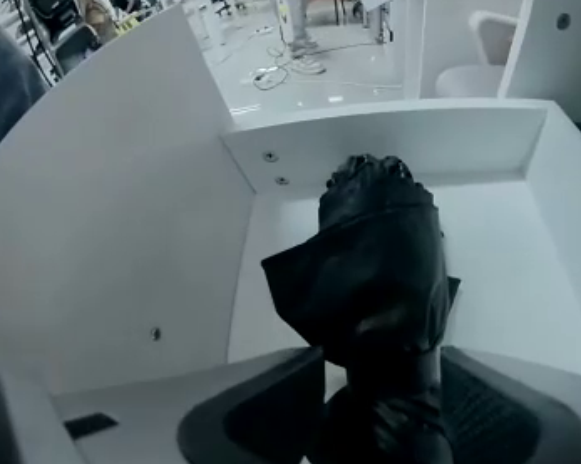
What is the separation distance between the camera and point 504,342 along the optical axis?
0.399 feet

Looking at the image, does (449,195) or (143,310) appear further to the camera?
(449,195)

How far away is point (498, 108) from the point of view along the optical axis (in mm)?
143

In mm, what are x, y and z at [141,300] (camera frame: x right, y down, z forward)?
(-80, 35, 133)

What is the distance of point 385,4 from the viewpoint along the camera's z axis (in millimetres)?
1037

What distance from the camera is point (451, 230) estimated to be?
0.582 feet

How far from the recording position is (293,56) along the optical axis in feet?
5.897

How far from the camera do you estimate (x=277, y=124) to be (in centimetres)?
19.6

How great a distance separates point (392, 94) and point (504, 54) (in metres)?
0.818

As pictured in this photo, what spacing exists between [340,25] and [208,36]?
5.922ft

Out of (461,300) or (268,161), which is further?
(268,161)

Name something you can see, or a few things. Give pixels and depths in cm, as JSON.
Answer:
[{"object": "white drawer", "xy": [389, 144], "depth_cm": 19.4}]

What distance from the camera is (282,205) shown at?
0.795 ft

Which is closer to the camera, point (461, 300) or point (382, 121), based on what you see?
point (461, 300)

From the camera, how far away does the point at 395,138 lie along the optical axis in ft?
0.615

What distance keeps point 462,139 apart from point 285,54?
2.162 meters

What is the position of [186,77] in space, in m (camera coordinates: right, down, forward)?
(-0.076, -0.103, 0.164)

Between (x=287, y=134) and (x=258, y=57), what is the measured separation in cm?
224.7
